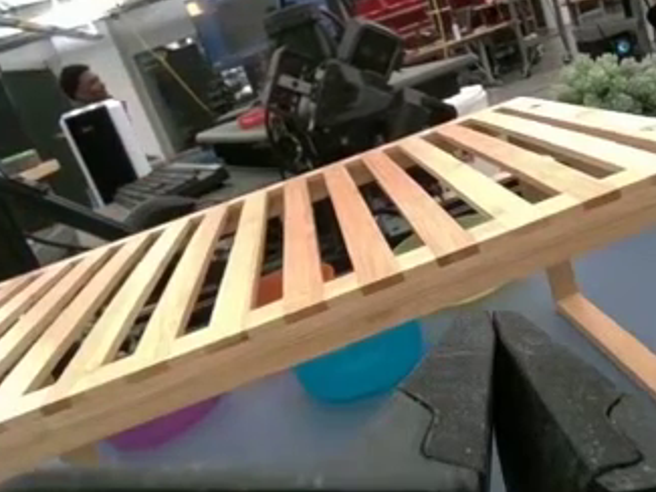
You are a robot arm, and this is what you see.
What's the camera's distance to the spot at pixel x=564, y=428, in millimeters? The depth is 62 mm.
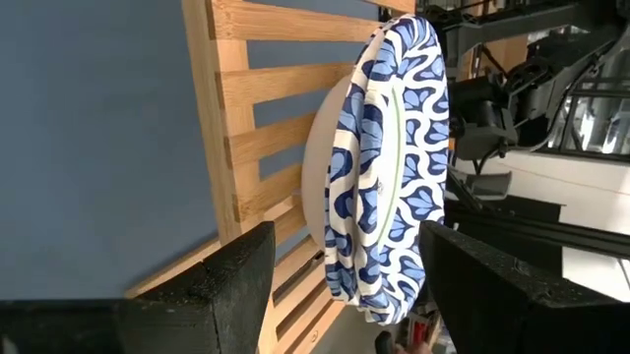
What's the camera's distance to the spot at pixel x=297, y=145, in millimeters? The depth is 186 mm.
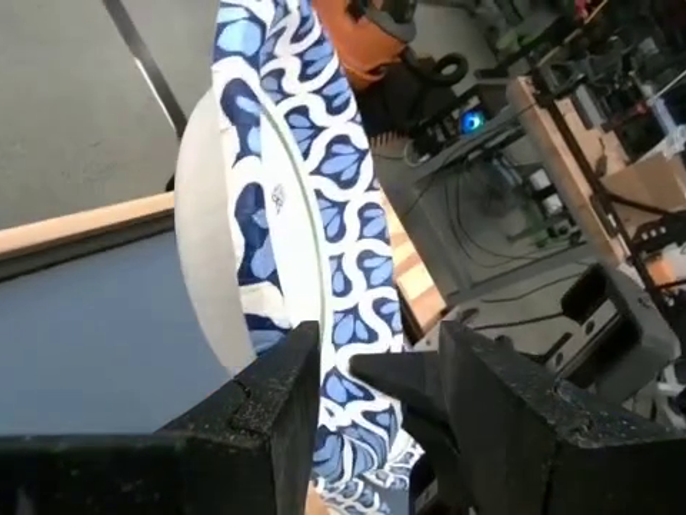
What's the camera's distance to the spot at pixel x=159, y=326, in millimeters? The depth is 487 mm.
